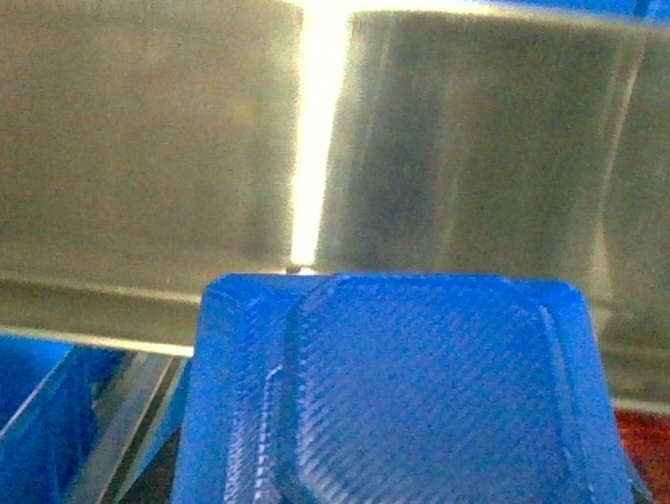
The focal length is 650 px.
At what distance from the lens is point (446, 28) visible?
16.4cm

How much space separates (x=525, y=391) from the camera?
66mm

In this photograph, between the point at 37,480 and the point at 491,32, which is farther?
the point at 37,480

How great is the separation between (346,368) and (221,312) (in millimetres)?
16

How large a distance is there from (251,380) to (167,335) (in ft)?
0.47

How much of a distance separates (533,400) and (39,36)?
0.15 meters

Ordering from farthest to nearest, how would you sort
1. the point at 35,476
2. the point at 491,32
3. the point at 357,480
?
the point at 35,476 > the point at 491,32 > the point at 357,480

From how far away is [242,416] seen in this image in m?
0.07

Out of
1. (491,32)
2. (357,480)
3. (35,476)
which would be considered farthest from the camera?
(35,476)

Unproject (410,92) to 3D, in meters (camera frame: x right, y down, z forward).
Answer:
(0.019, -0.042, 0.171)

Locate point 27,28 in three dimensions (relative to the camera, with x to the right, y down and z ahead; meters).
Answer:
(-0.078, -0.057, 0.163)

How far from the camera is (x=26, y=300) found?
7.91 inches

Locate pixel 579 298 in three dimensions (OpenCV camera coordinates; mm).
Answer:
(28, 5, 74)

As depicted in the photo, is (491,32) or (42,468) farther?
(42,468)

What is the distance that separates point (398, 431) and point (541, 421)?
15mm

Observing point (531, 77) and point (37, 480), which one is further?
point (37, 480)

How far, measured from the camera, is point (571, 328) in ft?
0.23

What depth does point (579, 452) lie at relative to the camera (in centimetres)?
6.4

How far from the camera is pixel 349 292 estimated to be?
0.07m

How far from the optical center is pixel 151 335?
20.4 cm

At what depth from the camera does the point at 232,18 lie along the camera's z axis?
0.532 ft

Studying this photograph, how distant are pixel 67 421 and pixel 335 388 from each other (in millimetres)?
748
